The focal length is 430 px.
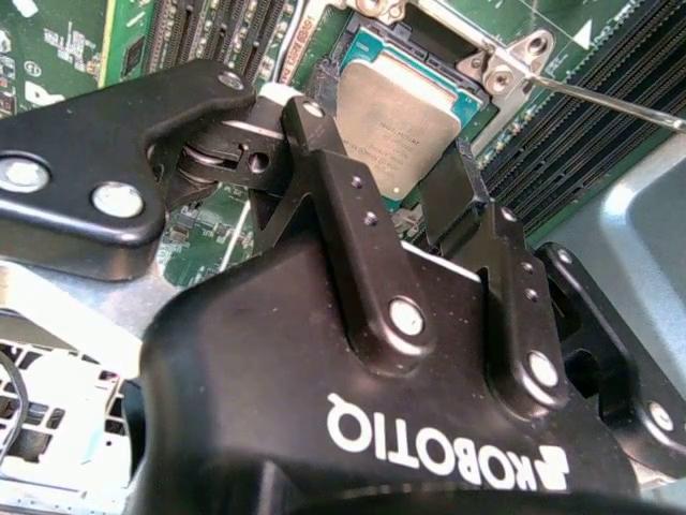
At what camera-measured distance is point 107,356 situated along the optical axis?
0.060m

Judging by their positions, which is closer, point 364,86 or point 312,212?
point 312,212

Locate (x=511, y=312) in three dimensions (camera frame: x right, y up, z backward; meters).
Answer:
(0.030, -0.010, -0.076)

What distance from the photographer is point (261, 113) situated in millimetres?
102

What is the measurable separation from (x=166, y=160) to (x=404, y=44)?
81 mm

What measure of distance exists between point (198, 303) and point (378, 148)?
92 millimetres

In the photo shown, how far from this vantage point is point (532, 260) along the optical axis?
94mm

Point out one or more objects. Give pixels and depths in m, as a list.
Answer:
- thin locking lever (600, 97): 0.106 m
- cpu (402, 107): 0.131 m

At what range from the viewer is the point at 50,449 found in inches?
8.40

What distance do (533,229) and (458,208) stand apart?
77mm

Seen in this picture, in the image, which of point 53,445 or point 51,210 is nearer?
point 51,210

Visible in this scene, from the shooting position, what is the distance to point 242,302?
59 millimetres

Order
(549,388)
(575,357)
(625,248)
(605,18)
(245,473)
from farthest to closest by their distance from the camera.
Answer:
(625,248)
(605,18)
(575,357)
(549,388)
(245,473)

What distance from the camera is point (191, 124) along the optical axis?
84 mm

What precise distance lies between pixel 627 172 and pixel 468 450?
0.147 meters

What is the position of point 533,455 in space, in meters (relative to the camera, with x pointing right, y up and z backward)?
(0.029, -0.030, -0.063)

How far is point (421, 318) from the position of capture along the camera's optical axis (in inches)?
2.50

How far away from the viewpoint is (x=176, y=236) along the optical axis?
0.194 meters
